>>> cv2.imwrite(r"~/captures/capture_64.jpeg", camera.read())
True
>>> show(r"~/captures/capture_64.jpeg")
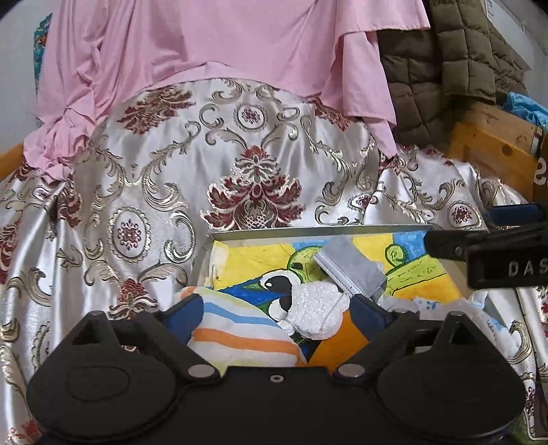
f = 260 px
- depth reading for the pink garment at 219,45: 62.2 centimeters
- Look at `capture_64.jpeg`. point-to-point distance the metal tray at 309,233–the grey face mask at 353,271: 11.3 centimeters
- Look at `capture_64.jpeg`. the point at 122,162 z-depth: 35.4 centimeters
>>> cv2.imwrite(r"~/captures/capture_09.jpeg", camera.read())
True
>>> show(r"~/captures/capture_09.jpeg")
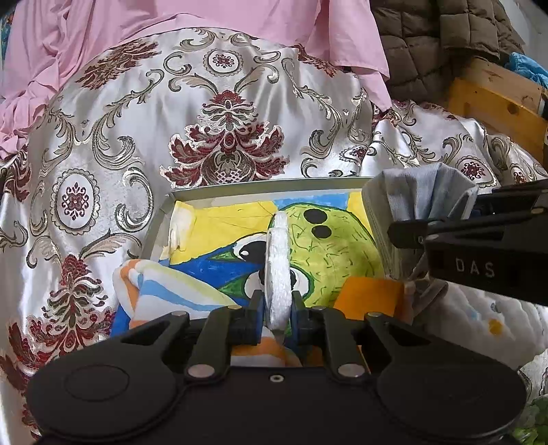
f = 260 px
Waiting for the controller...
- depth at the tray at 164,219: 25.5 centimeters
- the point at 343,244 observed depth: 25.5 centimeters
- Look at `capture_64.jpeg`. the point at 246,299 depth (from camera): 30.5 centimeters
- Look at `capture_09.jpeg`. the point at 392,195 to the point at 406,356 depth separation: 11.0 centimeters
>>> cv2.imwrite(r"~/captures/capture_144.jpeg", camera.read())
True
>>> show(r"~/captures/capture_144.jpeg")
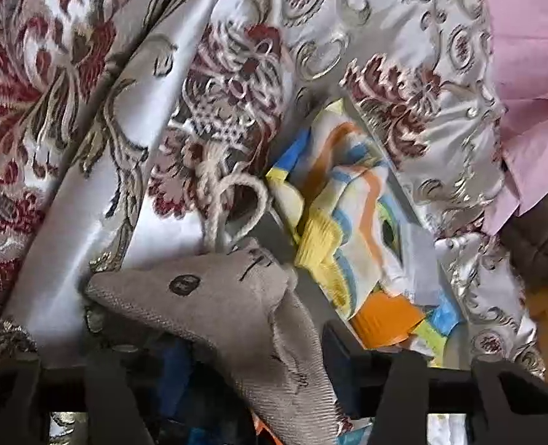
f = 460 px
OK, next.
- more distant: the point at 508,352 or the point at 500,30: the point at 500,30
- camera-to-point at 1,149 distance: 12.8 centimeters
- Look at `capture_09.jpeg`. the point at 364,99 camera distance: 41.8 centimeters
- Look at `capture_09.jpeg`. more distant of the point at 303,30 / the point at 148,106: the point at 303,30
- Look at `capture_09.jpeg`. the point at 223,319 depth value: 9.2 centimeters
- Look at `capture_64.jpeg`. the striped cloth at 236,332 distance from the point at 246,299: 11.0 centimeters
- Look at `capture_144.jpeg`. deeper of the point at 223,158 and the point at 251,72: the point at 251,72
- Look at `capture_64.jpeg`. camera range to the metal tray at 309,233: 37.8 centimeters
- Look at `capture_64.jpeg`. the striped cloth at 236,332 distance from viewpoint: 19.6 centimeters
